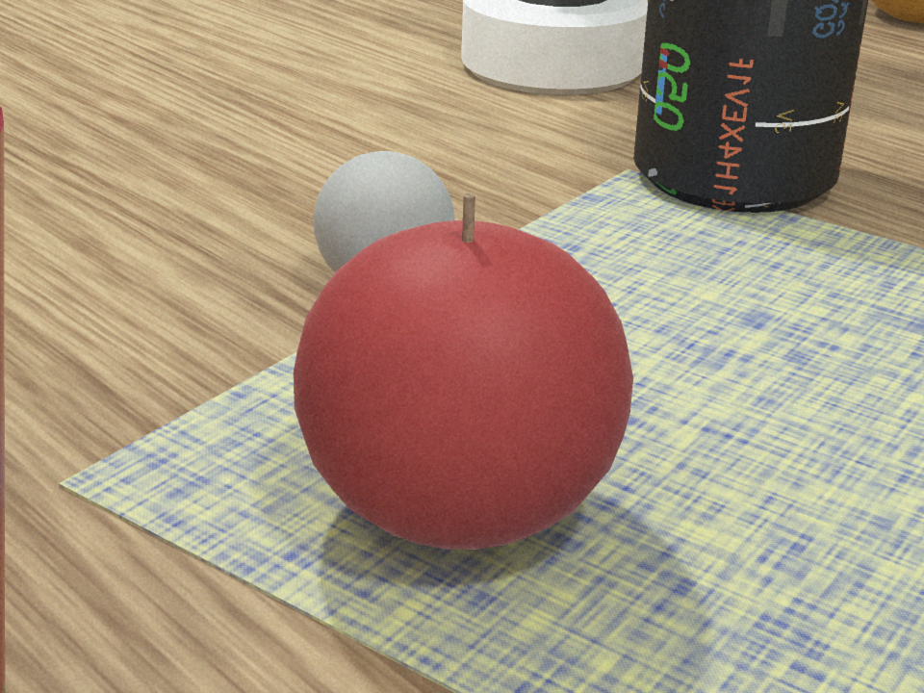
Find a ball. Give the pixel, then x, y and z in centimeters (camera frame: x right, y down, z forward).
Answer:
(375, 203), at (-2.5, -4.1, 40.4)

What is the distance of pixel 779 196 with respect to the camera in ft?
1.604

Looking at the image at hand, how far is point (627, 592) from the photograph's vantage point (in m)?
0.305

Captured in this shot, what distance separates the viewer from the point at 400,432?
0.279 meters

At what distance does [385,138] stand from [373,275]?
0.273 metres

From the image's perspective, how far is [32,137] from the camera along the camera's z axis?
1.789 feet

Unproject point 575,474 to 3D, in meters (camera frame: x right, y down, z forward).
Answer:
(0.023, 0.026, 0.290)

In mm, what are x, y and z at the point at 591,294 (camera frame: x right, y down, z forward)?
(27, -11, 298)

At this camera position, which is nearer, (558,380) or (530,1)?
(558,380)

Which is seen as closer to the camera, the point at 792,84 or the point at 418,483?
the point at 418,483

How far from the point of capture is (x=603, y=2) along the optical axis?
0.615 metres

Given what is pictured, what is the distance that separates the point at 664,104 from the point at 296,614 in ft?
0.859

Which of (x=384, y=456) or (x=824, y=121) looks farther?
(x=824, y=121)

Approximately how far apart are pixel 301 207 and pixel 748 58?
0.160 metres

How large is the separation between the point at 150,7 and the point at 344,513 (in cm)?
46.3

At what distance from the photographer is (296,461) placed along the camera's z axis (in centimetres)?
34.7

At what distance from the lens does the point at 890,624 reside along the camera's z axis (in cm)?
29.8

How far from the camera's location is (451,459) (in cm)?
27.9
